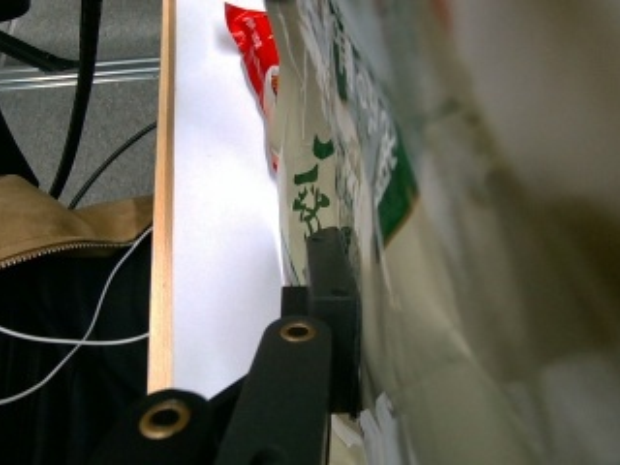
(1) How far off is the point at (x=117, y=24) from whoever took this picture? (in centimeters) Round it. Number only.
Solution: 128
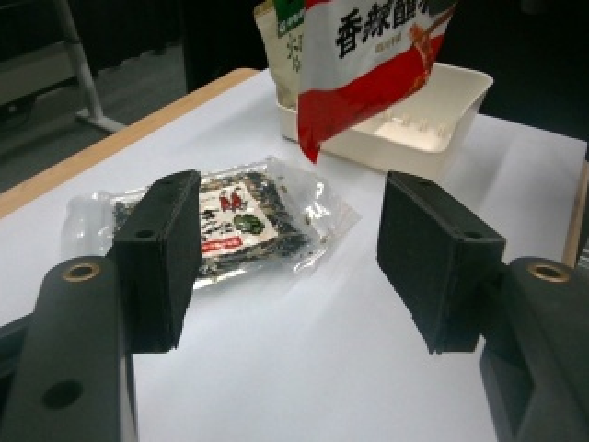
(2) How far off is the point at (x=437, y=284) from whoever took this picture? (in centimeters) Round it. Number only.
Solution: 9
